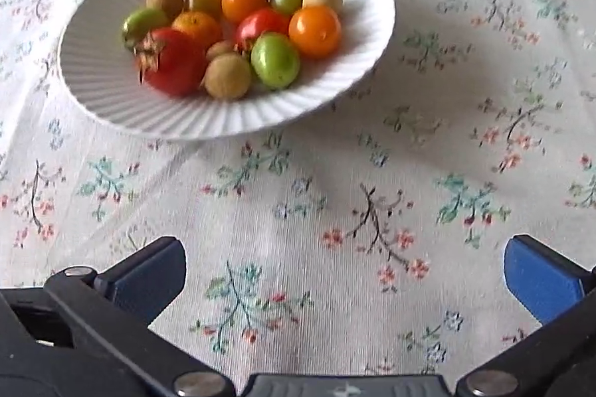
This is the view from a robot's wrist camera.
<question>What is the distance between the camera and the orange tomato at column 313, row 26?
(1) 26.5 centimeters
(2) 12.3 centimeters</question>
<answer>1</answer>
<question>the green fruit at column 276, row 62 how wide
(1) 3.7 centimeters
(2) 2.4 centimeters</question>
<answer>2</answer>
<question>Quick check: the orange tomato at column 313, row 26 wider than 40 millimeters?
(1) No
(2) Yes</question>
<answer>1</answer>
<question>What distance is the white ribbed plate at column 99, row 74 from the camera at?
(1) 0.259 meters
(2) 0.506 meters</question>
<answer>1</answer>
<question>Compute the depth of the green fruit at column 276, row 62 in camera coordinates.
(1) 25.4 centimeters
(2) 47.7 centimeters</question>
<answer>1</answer>
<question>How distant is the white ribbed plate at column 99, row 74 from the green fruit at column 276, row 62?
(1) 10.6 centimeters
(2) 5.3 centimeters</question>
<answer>1</answer>
